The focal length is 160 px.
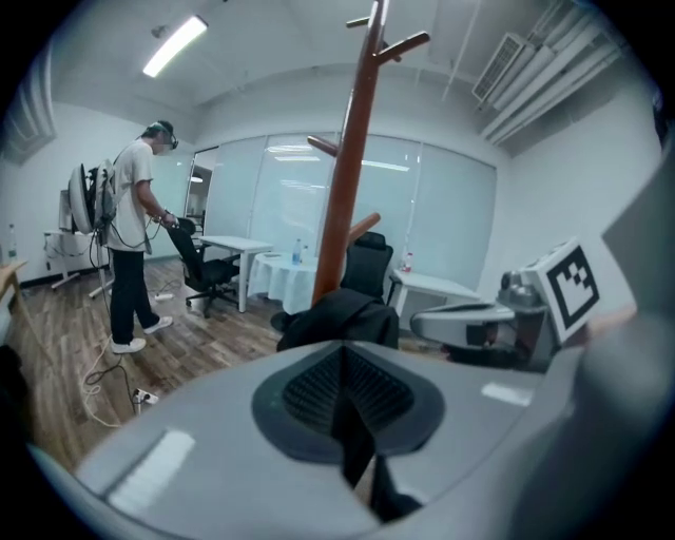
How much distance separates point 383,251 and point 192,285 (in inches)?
84.50

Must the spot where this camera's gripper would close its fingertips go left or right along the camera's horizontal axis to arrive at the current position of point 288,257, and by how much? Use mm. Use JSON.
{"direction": "left", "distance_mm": 500}

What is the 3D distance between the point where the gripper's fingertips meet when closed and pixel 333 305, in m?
0.05

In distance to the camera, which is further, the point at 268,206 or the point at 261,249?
the point at 268,206

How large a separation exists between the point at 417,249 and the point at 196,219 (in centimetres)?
413.7

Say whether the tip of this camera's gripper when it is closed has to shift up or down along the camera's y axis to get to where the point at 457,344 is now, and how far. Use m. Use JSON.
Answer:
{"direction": "down", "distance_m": 0.032}

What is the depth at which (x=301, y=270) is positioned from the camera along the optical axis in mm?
1255

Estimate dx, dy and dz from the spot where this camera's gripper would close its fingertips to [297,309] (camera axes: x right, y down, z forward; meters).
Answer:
(-0.345, 0.318, 1.171)

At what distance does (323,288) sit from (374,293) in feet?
5.39

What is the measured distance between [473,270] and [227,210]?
377.4 cm

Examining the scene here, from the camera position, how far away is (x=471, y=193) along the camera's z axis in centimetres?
160.7

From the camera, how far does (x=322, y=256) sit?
0.18m

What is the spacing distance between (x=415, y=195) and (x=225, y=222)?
113.09 inches

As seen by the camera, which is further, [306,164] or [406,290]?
[306,164]

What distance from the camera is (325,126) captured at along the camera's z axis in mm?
1787

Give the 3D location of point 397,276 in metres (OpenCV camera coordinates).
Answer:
(0.575, 0.114, 1.500)

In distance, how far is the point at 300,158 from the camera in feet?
6.32

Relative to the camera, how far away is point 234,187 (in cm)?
216.9

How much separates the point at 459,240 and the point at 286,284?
2064 mm

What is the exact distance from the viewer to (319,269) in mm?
189

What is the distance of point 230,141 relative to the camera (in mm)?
2070

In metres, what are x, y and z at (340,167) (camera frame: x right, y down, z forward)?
(0.002, -0.111, 0.163)

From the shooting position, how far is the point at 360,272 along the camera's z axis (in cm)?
176.3

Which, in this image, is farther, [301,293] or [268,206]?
[268,206]

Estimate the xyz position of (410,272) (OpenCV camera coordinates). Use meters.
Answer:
(0.877, 0.090, 1.828)
